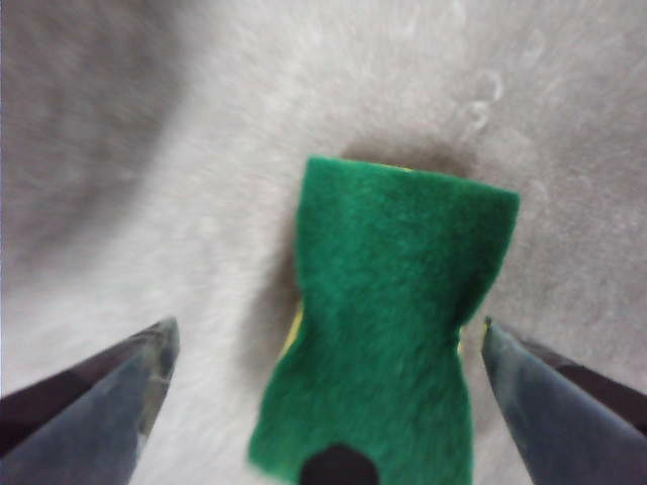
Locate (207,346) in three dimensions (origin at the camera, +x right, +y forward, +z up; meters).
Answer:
(-0.047, 0.172, -0.040)

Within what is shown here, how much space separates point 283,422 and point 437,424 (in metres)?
0.046

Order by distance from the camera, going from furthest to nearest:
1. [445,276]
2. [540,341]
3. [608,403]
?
[540,341]
[445,276]
[608,403]

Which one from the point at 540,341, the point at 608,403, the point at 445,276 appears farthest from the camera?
the point at 540,341

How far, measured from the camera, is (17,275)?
176 mm

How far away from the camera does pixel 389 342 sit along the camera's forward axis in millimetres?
134

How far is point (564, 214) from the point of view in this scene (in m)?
0.168

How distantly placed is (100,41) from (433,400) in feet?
0.595

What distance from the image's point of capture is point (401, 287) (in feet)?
0.436

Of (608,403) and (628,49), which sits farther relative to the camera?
(628,49)

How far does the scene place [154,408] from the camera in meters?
0.116

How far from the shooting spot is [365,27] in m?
0.178

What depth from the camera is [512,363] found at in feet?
0.376

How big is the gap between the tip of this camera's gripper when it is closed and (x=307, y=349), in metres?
0.016

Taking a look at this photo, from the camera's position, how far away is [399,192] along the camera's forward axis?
0.449 ft

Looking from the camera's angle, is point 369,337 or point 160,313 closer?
point 369,337

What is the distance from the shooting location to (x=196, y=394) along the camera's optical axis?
171mm

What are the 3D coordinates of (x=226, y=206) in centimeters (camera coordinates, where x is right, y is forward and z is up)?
(-4.0, 17.6, 1.3)

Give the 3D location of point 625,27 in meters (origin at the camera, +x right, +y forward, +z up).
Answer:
(0.111, 0.172, 0.081)

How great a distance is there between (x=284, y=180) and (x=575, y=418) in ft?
0.400

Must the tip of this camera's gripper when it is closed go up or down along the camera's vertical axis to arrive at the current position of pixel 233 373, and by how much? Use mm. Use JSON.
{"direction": "down", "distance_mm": 24}

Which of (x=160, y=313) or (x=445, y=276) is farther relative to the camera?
(x=160, y=313)

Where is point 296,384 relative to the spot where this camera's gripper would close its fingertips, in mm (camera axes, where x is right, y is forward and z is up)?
(-11, 9, -19)

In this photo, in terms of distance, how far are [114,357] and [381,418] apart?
0.075m

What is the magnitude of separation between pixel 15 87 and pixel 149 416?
0.148m

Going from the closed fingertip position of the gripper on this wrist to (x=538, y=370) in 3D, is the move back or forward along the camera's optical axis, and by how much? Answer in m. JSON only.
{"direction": "back", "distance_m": 0.030}

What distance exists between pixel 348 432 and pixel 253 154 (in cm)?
10.6
